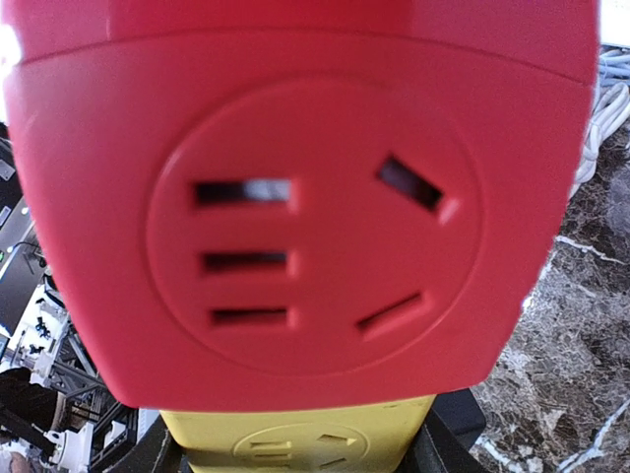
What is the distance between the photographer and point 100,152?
3.4 centimetres

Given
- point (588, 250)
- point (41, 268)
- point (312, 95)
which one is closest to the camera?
point (312, 95)

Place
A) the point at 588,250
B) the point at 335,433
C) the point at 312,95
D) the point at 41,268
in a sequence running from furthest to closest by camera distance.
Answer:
the point at 41,268, the point at 588,250, the point at 335,433, the point at 312,95

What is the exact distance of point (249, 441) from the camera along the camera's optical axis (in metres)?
0.063

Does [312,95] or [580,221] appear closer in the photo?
[312,95]

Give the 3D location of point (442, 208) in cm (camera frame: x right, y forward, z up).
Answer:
(1.8, 4.1, 0.4)

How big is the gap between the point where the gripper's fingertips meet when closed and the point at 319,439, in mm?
31

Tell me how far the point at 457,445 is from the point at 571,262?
229 millimetres

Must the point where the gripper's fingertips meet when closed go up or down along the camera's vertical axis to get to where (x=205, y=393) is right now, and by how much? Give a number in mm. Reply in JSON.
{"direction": "up", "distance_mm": 26}

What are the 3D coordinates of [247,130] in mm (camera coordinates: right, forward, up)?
(-6, 35, 11)

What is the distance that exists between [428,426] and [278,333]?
0.163ft

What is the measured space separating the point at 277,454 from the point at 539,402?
0.213 metres

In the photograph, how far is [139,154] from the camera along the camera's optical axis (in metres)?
0.035

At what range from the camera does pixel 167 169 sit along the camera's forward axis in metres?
0.036

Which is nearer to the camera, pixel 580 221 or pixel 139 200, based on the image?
pixel 139 200

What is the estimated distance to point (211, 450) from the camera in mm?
65

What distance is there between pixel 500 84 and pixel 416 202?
0.019 meters

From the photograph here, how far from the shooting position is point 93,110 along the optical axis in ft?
0.105

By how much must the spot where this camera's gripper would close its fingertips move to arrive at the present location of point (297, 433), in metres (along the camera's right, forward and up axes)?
(-0.002, -0.032, 0.011)

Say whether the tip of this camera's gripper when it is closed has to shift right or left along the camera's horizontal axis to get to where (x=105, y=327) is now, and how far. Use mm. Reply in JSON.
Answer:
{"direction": "left", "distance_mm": 31}

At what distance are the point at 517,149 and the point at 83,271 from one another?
0.062 meters

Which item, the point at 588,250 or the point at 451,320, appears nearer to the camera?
the point at 451,320

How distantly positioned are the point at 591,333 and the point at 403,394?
0.222 metres

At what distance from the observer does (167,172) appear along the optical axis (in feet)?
0.118

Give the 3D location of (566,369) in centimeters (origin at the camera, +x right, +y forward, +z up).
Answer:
(18.2, 17.5, -9.2)

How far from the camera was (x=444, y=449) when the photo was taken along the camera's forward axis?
2.47 inches

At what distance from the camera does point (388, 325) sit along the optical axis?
0.048m
